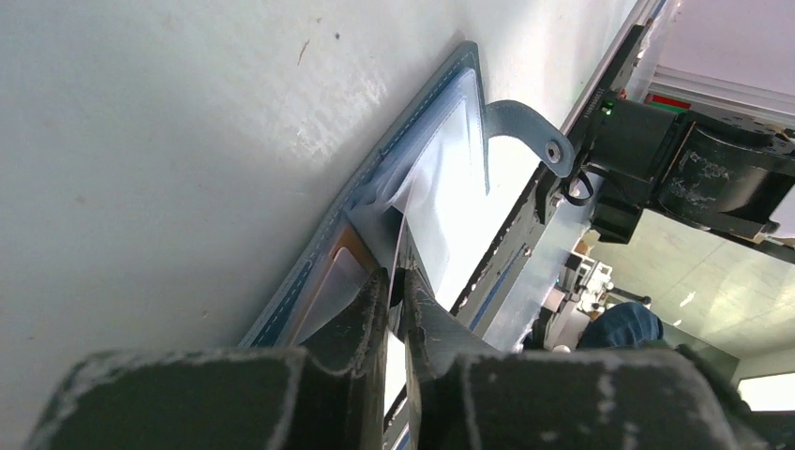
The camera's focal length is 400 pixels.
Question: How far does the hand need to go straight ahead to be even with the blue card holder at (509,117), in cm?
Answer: approximately 7.4 cm

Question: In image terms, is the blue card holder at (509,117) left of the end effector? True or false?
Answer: false

